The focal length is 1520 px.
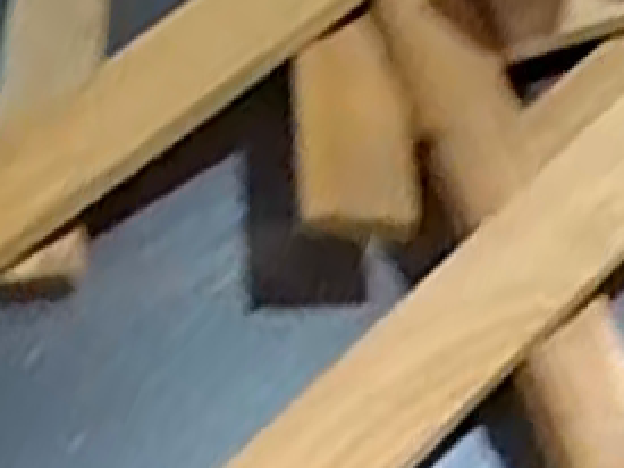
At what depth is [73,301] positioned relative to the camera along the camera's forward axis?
0.670 metres

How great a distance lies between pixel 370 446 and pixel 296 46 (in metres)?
0.217

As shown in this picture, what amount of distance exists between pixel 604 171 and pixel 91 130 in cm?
23.1

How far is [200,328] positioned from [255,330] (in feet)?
0.092

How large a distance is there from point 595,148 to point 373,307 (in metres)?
0.140

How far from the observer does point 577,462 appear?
602 mm

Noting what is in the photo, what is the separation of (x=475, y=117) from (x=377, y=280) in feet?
0.294

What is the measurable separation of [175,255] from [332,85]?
10.7 centimetres

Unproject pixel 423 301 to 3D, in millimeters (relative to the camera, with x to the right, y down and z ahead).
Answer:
(45, 27, 616)

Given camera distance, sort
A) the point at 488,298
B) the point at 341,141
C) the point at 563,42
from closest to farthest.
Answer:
the point at 488,298
the point at 341,141
the point at 563,42

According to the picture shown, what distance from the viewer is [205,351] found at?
0.690m

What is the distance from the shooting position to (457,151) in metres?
0.705

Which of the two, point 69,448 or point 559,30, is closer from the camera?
point 69,448

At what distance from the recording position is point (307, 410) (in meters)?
0.602

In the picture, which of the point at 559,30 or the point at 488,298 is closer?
the point at 488,298

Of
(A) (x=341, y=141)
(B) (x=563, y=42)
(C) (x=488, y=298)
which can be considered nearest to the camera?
(C) (x=488, y=298)

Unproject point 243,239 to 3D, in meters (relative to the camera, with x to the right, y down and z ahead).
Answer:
(-0.032, 0.003, 0.717)

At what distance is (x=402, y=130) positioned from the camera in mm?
696

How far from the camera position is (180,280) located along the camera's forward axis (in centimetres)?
69.7

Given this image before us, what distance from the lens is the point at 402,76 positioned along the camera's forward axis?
713 mm

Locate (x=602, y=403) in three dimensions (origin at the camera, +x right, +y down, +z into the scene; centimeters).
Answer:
(11.9, 6.9, 61.7)

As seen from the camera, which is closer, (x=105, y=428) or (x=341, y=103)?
(x=105, y=428)

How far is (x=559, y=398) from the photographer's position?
0.614m
